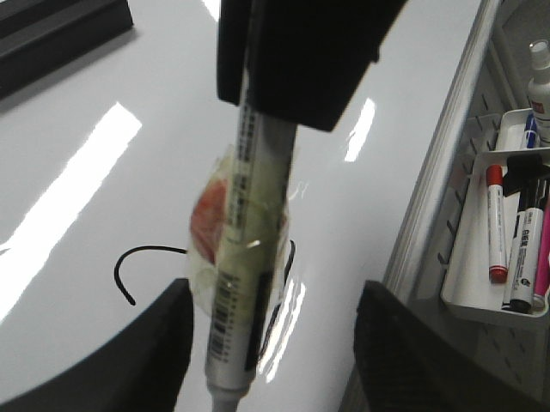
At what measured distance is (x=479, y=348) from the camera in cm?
46.2

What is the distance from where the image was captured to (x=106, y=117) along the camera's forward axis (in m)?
0.28

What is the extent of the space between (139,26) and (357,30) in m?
0.29

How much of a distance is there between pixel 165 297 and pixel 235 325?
0.02m

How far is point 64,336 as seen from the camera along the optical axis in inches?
8.20

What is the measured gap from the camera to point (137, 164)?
262 mm

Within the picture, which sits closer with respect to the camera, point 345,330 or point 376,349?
point 376,349

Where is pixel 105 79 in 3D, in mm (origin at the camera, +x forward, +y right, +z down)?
(293, -117, -75)

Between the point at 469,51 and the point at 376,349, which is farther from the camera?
the point at 469,51

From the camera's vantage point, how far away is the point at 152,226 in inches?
9.54

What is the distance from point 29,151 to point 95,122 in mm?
42

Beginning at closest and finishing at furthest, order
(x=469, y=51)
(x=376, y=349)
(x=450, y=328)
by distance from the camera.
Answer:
(x=376, y=349), (x=469, y=51), (x=450, y=328)

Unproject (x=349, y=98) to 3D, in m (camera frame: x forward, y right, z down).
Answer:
(0.090, 0.016, -0.019)

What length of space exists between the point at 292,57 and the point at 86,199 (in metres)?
0.20

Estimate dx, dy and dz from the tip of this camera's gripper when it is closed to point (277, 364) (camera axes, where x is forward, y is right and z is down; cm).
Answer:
(9.9, 0.1, 5.6)

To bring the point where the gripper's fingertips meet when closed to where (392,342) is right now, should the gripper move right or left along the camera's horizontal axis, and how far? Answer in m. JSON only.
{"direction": "right", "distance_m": 0.025}

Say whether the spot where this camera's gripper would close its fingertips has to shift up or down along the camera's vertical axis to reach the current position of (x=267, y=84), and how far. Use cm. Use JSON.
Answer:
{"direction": "up", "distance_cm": 5.4}

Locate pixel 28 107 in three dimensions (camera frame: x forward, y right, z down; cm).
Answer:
(27.3, -15.7, -5.2)

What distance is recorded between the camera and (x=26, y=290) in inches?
8.52

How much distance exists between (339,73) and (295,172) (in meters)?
0.19

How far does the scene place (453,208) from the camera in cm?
45.3

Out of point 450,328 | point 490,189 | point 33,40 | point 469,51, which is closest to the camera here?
point 33,40

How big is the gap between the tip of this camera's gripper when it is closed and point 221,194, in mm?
35

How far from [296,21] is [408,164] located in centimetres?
23.5

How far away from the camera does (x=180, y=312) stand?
0.10 metres

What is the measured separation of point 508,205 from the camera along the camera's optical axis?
1.483 ft

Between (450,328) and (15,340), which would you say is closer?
(15,340)
